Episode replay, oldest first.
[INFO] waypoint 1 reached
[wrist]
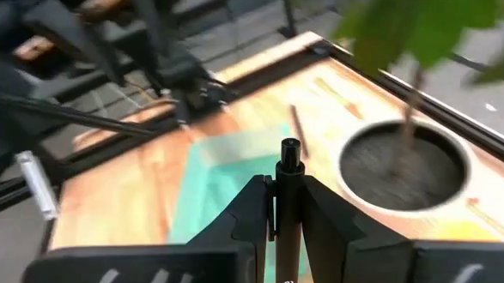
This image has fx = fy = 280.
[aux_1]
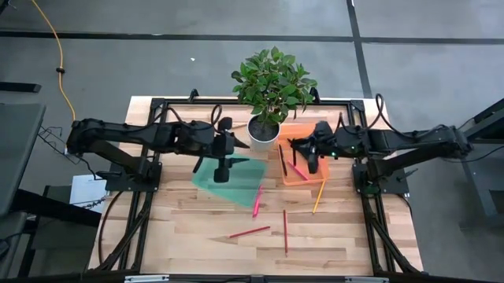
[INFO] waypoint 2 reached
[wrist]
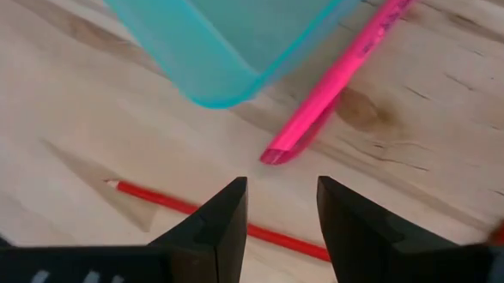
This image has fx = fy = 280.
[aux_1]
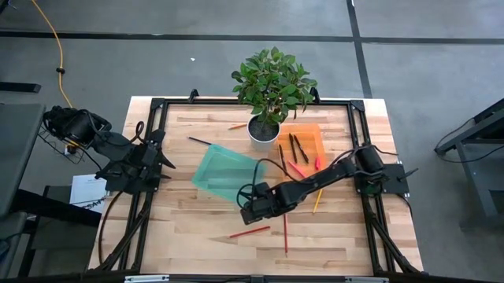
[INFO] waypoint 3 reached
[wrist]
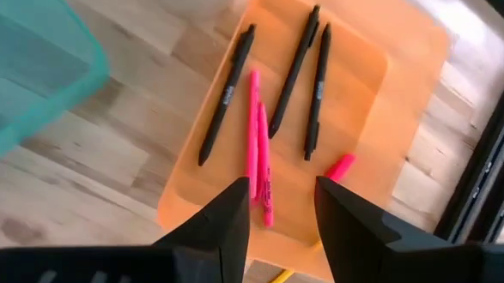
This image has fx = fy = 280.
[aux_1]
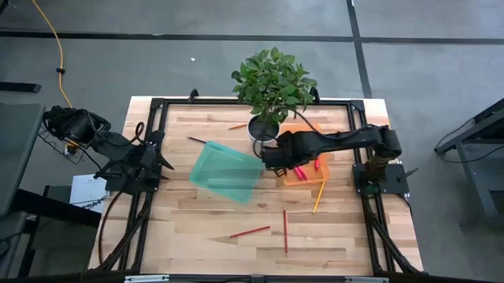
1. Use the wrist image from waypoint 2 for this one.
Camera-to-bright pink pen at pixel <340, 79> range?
The depth is 13.8 centimeters.
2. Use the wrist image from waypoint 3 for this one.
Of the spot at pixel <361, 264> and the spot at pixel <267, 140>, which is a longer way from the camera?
The spot at pixel <267, 140> is the more distant one.
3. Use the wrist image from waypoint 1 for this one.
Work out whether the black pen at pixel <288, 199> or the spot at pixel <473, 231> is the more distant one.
Looks like the spot at pixel <473, 231>.
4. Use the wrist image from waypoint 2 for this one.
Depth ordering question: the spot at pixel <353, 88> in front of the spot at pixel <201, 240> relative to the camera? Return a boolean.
False
